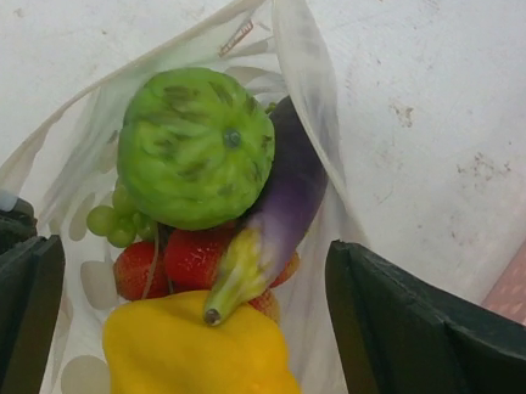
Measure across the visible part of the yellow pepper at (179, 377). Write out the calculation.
True span ≈ 7.8 cm
Endpoints: (111, 390), (287, 358)
Apparent span = √((287 - 111)² + (390 - 358)²) = 179 px
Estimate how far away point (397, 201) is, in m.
0.38
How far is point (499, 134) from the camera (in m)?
0.38
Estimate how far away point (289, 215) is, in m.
0.25
